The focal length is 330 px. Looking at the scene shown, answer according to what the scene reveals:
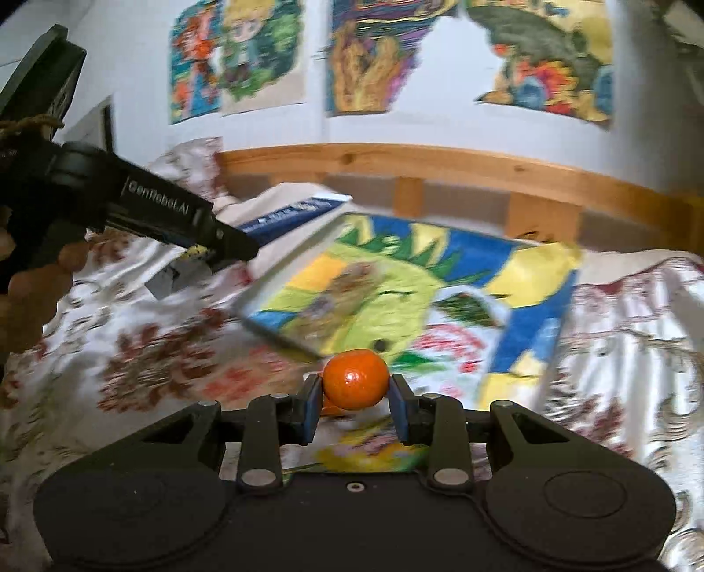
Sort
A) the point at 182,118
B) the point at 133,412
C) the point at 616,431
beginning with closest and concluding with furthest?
1. the point at 616,431
2. the point at 133,412
3. the point at 182,118

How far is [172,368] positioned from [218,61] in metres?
0.747

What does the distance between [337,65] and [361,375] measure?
0.615 meters

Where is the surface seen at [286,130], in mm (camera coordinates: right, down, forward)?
(-150, -370, 624)

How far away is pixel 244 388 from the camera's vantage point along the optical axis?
0.894ft

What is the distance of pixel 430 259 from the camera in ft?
1.403

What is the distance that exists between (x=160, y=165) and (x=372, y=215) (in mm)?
400

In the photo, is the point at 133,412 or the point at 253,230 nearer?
the point at 253,230

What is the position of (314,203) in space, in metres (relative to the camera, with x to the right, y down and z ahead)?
(-0.034, -0.081, 0.256)

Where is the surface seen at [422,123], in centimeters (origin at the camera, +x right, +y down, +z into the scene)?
(11.5, -31.5, 50.7)

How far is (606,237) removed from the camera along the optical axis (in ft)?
1.299

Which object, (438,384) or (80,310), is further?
(80,310)

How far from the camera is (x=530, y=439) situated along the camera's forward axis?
73mm

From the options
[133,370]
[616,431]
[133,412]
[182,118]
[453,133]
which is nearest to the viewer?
[616,431]

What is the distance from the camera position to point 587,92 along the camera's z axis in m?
0.347

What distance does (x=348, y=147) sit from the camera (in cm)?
52.0

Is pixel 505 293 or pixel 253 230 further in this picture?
pixel 505 293

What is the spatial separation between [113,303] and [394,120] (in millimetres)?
540

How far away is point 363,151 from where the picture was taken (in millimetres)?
511

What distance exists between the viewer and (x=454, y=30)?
1.298 ft

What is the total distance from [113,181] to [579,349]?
14.71 inches

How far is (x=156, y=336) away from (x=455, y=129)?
0.554 meters

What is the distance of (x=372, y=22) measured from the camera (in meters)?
0.441
